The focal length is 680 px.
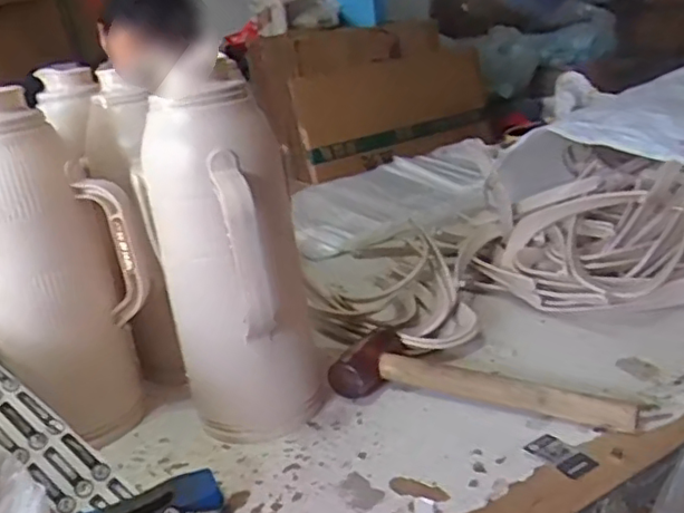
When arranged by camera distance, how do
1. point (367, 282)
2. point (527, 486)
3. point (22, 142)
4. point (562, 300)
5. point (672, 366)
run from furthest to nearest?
1. point (367, 282)
2. point (562, 300)
3. point (672, 366)
4. point (22, 142)
5. point (527, 486)

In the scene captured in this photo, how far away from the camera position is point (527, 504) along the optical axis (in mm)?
551

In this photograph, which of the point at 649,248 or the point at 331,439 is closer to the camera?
the point at 331,439

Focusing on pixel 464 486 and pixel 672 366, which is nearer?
pixel 464 486

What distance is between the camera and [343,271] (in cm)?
119.7

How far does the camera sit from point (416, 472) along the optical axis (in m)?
0.595

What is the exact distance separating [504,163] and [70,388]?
83.0cm

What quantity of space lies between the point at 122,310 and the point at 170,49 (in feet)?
2.580

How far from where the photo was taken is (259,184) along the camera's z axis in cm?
60.6

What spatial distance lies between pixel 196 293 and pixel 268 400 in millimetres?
130

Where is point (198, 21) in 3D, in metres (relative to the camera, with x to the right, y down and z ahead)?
(-0.289, -0.471, 1.362)

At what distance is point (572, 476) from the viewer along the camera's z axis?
1.882 ft

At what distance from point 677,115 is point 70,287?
926 mm

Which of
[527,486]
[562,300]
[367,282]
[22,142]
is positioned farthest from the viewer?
[367,282]

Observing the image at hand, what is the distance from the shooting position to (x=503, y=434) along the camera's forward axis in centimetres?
63.7

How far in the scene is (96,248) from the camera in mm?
682

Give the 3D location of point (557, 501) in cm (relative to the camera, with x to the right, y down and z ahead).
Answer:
(17.3, 19.8, 55.4)

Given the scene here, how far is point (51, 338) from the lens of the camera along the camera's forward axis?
658 millimetres

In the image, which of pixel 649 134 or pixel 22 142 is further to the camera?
pixel 649 134

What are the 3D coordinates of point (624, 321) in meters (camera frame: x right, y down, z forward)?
(0.340, 0.079, 0.830)

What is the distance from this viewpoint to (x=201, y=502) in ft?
1.845

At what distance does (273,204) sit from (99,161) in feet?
0.809

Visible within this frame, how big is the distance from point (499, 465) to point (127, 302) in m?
0.385
